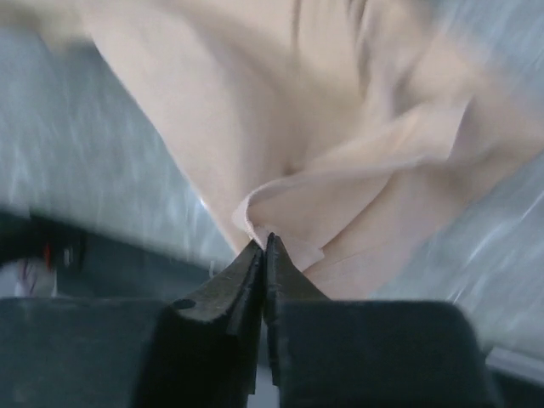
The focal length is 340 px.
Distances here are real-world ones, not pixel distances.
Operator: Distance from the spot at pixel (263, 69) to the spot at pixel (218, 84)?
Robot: Roughly 52 millimetres.
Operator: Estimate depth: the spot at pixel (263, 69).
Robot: Roughly 355 millimetres.
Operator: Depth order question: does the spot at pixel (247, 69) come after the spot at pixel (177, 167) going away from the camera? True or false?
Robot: False.
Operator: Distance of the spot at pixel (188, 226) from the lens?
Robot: Roughly 431 millimetres.
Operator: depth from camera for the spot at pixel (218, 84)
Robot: Roughly 339 millimetres.
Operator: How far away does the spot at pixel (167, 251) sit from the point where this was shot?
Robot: Roughly 447 millimetres.
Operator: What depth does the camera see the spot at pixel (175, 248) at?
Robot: Roughly 442 millimetres.
